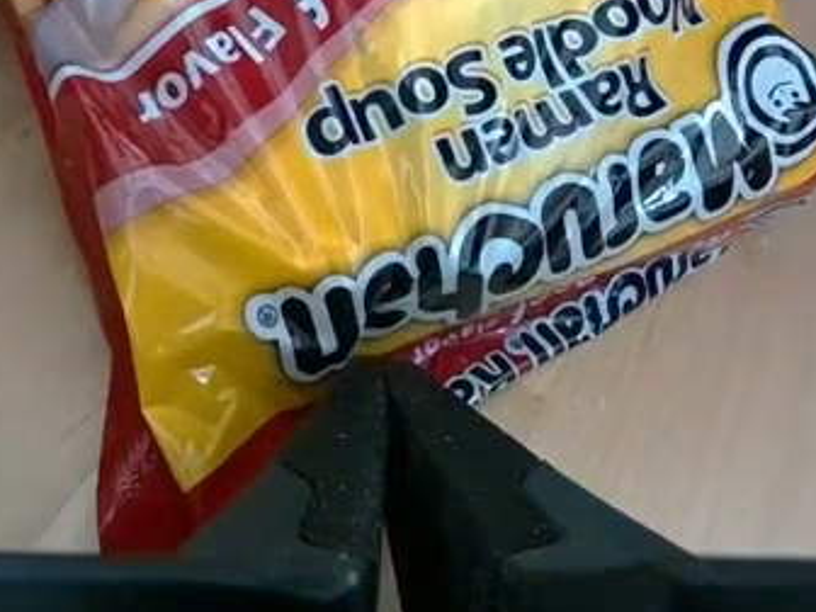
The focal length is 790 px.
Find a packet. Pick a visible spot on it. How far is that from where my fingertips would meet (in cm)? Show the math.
Where the fingertips would meet: pixel (374, 392), depth ≈ 11.0 cm
Packet: pixel (431, 95), depth ≈ 10.0 cm
Ahead = object depth - fingertip depth = 10.0 - 11.0 = -1.0 cm
Right of the fingertips ≈ 0.6 cm
Down from the fingertips ≈ -3.9 cm
Straight-line distance = sqrt(ahead^2 + right^2 + down^2) = sqrt((-1.0)^2 + 0.6^2 + (-3.9)^2) = 4.1 cm
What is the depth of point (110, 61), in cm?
9.8
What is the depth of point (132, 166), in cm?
9.5
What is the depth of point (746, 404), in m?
0.102
